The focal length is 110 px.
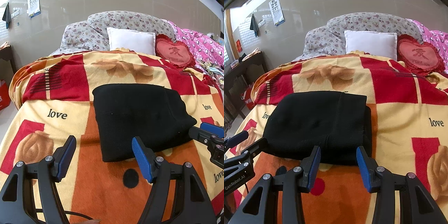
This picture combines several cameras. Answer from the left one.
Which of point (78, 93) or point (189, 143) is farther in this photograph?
point (78, 93)

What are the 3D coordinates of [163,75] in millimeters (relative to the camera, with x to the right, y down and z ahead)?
(168, -118, 300)

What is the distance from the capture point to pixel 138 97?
198 mm

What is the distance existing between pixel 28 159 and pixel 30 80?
10.70 inches

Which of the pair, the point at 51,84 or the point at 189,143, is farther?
the point at 51,84

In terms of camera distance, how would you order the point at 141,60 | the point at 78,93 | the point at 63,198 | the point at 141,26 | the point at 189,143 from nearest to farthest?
1. the point at 63,198
2. the point at 189,143
3. the point at 78,93
4. the point at 141,60
5. the point at 141,26

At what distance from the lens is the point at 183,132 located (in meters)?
0.164

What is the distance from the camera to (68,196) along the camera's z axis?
0.118 meters

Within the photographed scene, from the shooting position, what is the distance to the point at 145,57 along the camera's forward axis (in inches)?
17.79

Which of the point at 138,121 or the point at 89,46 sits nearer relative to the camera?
the point at 138,121

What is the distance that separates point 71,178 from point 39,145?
0.098 metres

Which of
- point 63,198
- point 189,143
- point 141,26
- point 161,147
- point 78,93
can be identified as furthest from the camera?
point 141,26

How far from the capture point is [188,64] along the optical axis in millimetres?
671

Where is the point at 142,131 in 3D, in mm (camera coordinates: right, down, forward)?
(49, 32, 164)

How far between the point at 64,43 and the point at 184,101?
3.261 feet

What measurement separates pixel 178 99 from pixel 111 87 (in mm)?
162

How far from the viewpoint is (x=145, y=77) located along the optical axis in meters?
0.300

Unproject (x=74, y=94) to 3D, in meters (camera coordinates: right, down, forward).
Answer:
(-0.103, -0.048, 0.275)

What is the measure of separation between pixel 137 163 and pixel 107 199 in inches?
3.18

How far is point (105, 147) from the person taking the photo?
5.61 inches

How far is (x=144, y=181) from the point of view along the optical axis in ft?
0.468

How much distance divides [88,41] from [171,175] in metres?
0.951

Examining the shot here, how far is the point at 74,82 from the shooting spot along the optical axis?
290mm
